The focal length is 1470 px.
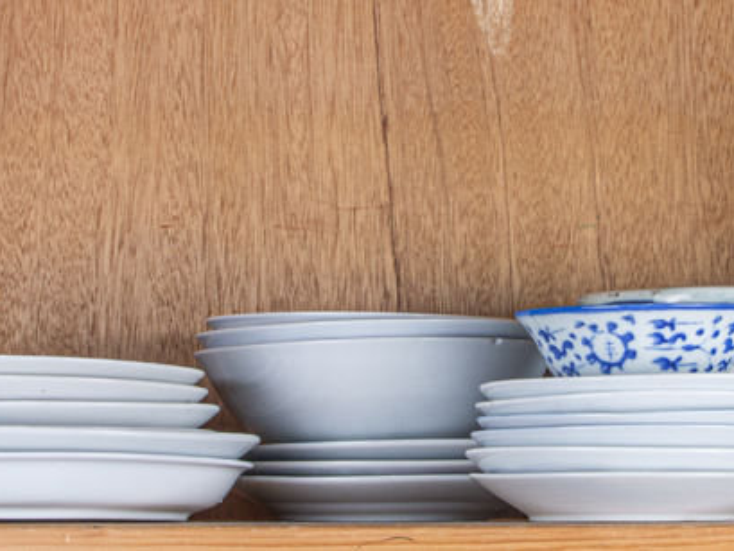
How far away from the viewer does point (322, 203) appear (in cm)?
108

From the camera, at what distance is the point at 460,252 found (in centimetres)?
107

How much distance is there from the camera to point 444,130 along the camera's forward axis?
109cm

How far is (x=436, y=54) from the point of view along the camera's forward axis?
43.2 inches

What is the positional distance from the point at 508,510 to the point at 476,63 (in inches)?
13.8

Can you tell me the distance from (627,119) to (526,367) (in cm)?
26

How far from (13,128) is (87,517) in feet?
1.37

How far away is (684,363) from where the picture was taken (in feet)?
2.55

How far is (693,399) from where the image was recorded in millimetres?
730

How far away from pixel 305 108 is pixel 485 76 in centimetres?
14

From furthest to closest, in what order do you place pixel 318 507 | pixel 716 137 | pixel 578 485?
pixel 716 137 > pixel 318 507 > pixel 578 485

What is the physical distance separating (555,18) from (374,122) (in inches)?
6.2

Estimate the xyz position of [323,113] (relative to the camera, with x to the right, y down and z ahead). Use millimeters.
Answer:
(-31, -120, 1094)

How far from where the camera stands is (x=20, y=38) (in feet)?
3.64

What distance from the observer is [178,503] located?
0.79m

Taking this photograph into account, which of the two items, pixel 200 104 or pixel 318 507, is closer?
pixel 318 507

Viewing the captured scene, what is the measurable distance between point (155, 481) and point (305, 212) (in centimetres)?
35

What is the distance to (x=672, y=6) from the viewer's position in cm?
109

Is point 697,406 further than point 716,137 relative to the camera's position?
No

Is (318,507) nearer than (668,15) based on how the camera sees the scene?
Yes

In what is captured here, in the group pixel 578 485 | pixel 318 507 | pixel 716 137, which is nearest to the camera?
pixel 578 485

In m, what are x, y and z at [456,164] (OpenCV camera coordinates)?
(0.07, -0.08, 1.08)

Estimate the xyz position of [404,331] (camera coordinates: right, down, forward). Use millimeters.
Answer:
(23, 34, 886)
